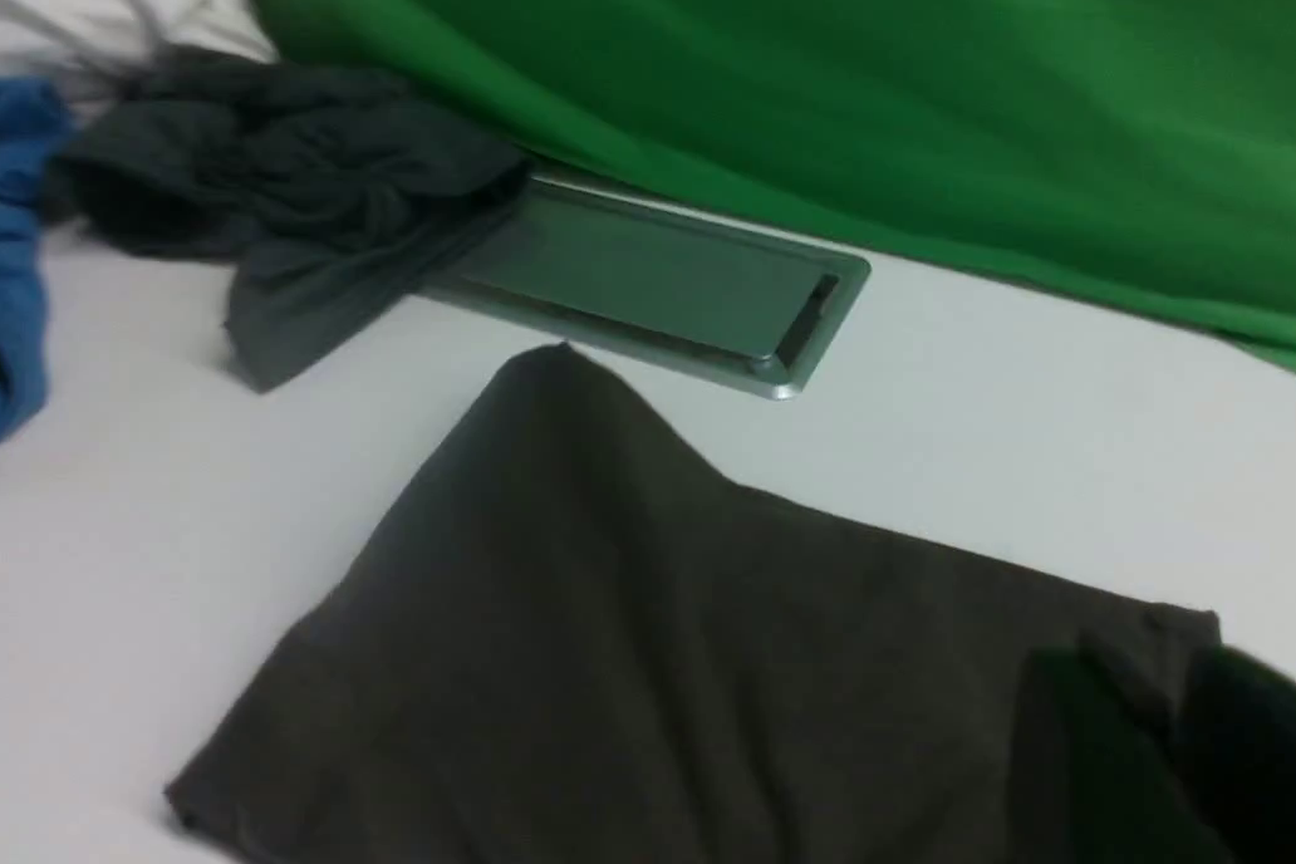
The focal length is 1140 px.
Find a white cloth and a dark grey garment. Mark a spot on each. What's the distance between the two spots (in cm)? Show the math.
White cloth: at (69, 20), depth ~ 63.8 cm
Dark grey garment: at (627, 667), depth ~ 40.4 cm
Offset in the image plane ~ 45.5 cm
Depth offset = 63.8 - 40.4 = 23.4 cm
Straight-line distance = sqrt(offset in the image plane**2 + depth offset**2) = sqrt(45.5**2 + 23.4**2) = 51.2 cm
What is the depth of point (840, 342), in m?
0.576
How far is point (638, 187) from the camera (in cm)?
66.7
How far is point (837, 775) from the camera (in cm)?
38.6
